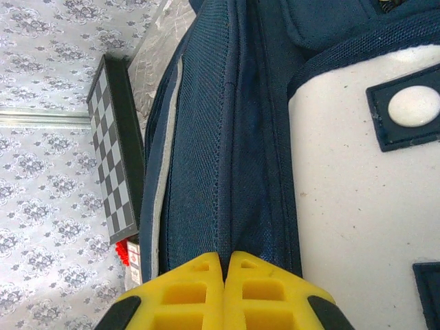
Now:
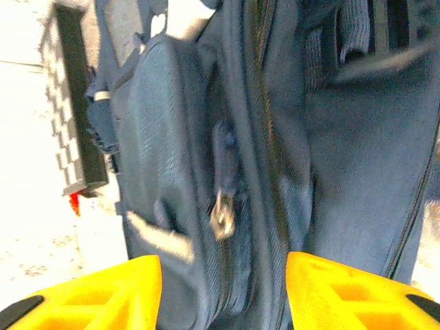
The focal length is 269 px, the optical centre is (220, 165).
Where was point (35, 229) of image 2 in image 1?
[82, 282]
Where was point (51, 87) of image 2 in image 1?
[99, 133]
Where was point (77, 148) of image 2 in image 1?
[127, 191]
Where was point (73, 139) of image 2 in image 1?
[123, 181]
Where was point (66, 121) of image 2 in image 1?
[114, 164]
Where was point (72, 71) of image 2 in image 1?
[121, 114]
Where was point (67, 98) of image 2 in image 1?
[115, 141]
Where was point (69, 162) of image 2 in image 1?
[118, 207]
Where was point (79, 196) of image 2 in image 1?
[128, 243]
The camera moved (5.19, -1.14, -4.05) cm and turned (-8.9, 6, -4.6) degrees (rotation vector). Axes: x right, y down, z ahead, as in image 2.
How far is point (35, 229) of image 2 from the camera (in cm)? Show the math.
Same point in image 1: (82, 282)
Lens distortion: small
Without the rotation = (82, 282) rotated by (8.9, -6, 4.6) degrees = (45, 228)
Shift in x = 45 - 35 = 10 px
Pixels from centre = 45 - 220 = -175 px
Depth = (focal length × move right - pixels from centre × move ahead) / shift = (269 × 5.19 - (-175) × (-4.05)) / 10 = (1396.11 - 708.75) / 10 = 687.36 / 10 = 68.7 cm
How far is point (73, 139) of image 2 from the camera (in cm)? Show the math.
Same point in image 1: (123, 181)
Lens distortion: small
Without the rotation = (123, 181) rotated by (8.9, -6, 4.6) degrees = (90, 129)
Shift in x = 90 - 73 = 17 px
Pixels from centre = 90 - 220 = -130 px
Depth = (focal length × move right - pixels from centre × move ahead) / shift = (269 × 5.19 - (-130) × (-4.05)) / 17 = (1396.11 - 526.5) / 17 = 869.61 / 17 = 51.2 cm
